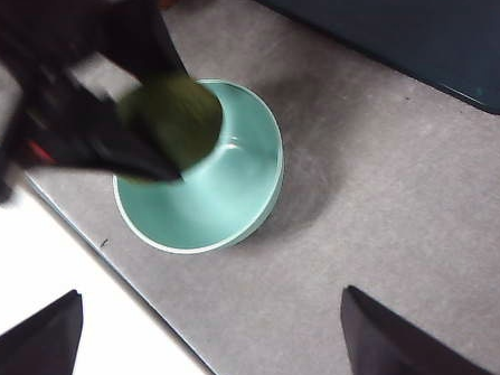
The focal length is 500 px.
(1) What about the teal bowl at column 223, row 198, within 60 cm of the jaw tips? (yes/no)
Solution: Yes.
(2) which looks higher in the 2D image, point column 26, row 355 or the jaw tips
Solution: The jaw tips.
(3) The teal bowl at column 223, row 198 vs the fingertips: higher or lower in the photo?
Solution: Higher.
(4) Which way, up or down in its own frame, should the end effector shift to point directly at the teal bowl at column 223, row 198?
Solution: Down.
